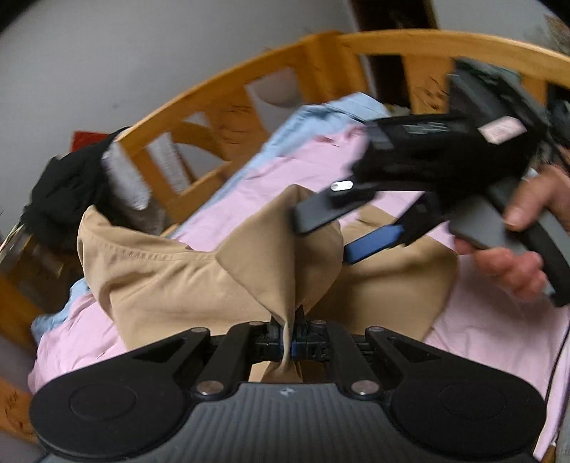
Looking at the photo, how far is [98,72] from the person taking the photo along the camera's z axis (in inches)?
48.88

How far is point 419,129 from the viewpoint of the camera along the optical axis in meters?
0.107

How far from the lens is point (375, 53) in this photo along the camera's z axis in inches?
18.73

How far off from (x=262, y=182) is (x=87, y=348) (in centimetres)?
48.7

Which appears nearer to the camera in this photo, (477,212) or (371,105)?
(477,212)

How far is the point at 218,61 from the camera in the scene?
66.56 inches

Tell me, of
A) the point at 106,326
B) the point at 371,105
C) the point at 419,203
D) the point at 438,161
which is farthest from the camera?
the point at 371,105

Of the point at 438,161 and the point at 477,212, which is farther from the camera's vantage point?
the point at 477,212

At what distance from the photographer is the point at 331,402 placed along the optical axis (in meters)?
0.054

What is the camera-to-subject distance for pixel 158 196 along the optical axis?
547mm

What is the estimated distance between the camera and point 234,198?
52.7 cm

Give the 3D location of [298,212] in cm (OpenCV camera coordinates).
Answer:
(0.5, -1.8, 14.5)

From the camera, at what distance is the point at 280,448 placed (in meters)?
0.040

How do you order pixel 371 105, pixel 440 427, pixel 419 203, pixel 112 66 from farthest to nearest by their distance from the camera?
pixel 112 66, pixel 371 105, pixel 419 203, pixel 440 427

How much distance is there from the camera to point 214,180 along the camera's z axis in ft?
1.975

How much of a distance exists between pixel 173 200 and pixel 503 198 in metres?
0.606

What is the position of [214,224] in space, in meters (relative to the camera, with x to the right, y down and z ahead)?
(-0.144, -0.037, 0.494)

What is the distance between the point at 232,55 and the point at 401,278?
2.206 meters

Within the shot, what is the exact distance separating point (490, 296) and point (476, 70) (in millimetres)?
228

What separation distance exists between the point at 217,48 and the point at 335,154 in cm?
186.9

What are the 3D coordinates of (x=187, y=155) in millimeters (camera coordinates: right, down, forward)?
(-412, -356, 975)

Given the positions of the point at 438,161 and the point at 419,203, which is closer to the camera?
the point at 438,161

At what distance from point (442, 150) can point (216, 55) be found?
2216 millimetres
